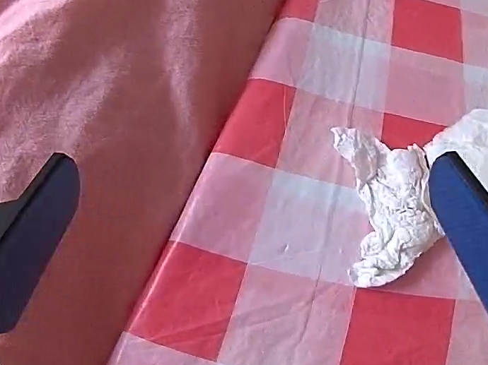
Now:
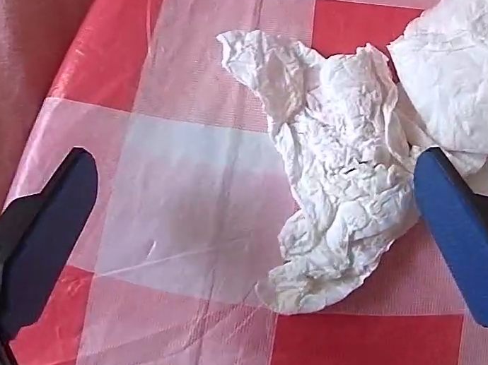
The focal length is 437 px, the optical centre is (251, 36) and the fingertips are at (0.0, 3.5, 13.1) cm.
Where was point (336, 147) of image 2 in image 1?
[395, 199]
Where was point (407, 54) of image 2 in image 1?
[434, 153]
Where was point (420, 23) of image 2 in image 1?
[443, 135]
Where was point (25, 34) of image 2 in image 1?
[198, 107]
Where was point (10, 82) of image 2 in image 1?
[188, 138]
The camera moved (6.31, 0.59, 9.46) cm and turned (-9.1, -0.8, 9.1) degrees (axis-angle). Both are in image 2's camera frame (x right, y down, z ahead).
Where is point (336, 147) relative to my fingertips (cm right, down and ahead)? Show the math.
In image 1: (395, 199)
Lens distortion: too large to triangulate
Estimated depth: about 12.3 cm
Right of the camera = (x - centre x) * depth / focal length = (336 - 251) * 12.3 / 437 = 2.4 cm
Down from the camera = (y - centre y) * depth / focal length = (147 - 36) * 12.3 / 437 = 3.1 cm
Offset = (right, down, depth) - fingertips = (2.4, 3.1, 12.3) - (0.0, 3.5, 13.1) = (2.4, -0.4, -0.8) cm
Between the fingers? maybe
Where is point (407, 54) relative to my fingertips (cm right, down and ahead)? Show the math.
In image 1: (434, 153)
Lens distortion: too large to triangulate
Estimated depth: about 13.6 cm
Right of the camera: about 5.1 cm
Down from the camera: about 0.6 cm
Offset = (right, down, depth) - fingertips = (5.1, 0.6, 13.6) - (0.0, 3.5, 13.1) = (5.1, -2.9, 0.5) cm
Between the fingers? no
